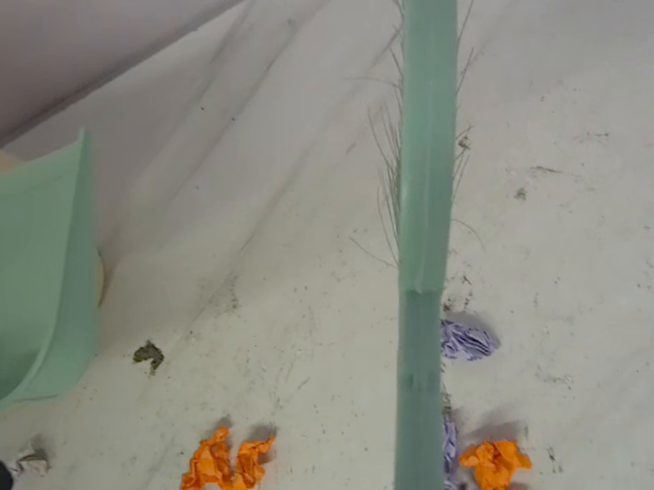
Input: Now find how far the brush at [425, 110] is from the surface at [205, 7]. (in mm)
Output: roughly 532 mm
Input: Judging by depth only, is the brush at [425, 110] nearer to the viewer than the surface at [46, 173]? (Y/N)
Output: Y
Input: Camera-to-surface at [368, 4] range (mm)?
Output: roughly 458 mm
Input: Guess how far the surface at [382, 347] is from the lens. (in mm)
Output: roughly 391 mm
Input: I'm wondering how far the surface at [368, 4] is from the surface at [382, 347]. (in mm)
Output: roughly 263 mm
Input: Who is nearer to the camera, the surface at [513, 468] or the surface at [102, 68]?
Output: the surface at [513, 468]
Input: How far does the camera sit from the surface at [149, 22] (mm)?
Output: roughly 582 mm
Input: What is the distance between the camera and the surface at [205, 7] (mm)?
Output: roughly 572 mm
